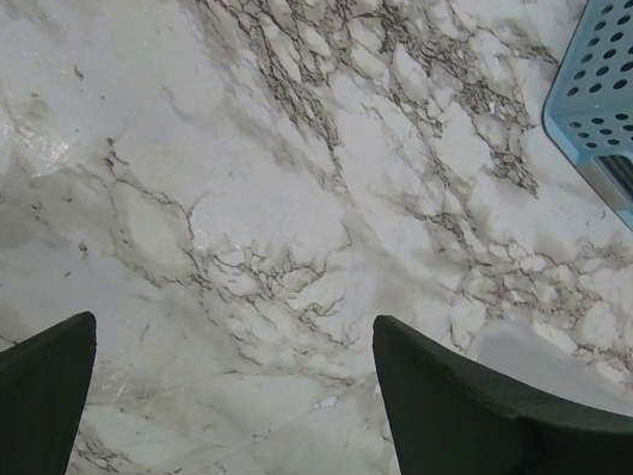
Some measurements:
depth from camera for the blue basket at (x=589, y=105)
Answer in mm. -> 345
Is the blue basket at (x=589, y=105) on the left or right of the gripper as seen in the photo? -> right
